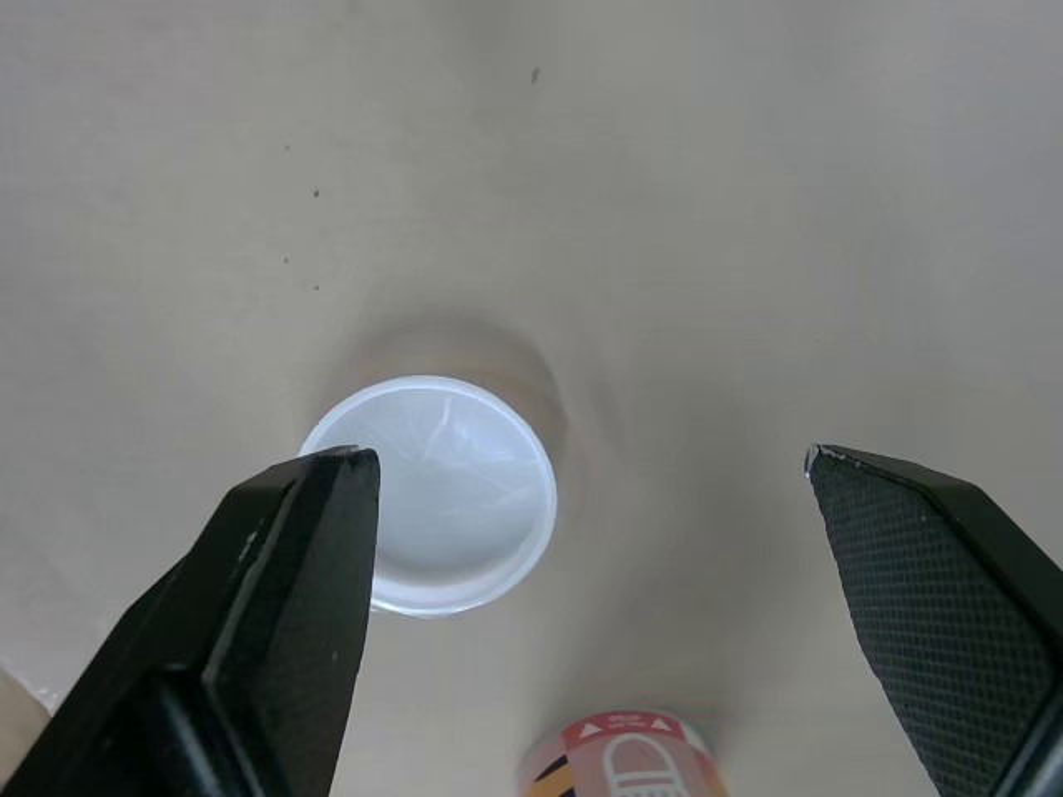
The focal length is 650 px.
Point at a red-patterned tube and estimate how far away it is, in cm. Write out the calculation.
Position in the image: (623, 756)
Endpoints: (530, 753), (711, 753)
Size in pixels = 711 - 530 = 181 px
Real size ≈ 4.7 cm
Depth = focal length × real size / size in pixels = 650 × 4.7 / 181 = 16.9 cm
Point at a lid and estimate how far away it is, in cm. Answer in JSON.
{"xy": [439, 495], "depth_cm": 14.3}
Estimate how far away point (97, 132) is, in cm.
12.0
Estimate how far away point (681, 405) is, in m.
0.143
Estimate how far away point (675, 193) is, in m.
0.131
